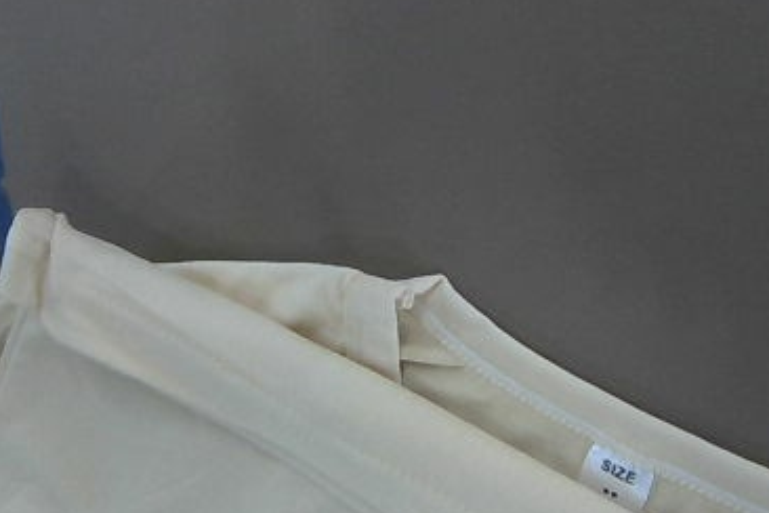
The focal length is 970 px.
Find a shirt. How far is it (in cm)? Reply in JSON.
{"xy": [135, 459], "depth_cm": 33.6}
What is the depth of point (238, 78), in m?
0.323
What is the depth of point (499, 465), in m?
0.290
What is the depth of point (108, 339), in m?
0.335
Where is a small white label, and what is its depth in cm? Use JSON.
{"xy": [620, 480], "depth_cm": 28.4}
